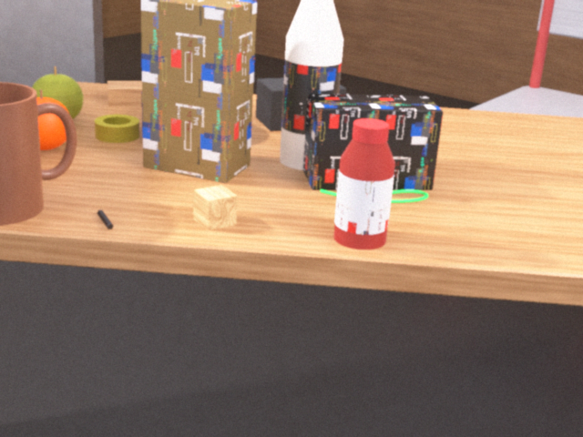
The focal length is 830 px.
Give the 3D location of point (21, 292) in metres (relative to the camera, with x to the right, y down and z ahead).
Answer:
(-0.654, 0.180, 1.992)

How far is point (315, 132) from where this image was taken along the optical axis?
0.82 metres

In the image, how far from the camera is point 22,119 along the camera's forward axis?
2.301 ft

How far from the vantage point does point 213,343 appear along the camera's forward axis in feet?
6.02

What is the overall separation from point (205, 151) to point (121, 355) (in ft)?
3.39

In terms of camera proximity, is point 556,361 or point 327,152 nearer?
point 327,152

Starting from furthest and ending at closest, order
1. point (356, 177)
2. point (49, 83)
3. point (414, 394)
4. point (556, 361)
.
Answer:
point (556, 361), point (414, 394), point (49, 83), point (356, 177)

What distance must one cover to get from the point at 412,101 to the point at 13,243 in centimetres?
41.9

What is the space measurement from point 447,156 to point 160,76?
35.3 cm

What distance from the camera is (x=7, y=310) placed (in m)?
1.91

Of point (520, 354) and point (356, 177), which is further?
point (520, 354)

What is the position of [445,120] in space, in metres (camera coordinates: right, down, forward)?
(0.208, -0.132, 1.112)

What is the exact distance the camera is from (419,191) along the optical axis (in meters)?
0.85

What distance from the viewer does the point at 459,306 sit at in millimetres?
2060

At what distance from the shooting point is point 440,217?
0.80 m

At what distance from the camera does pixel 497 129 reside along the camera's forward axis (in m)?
1.09

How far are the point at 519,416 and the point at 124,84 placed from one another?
1049 millimetres
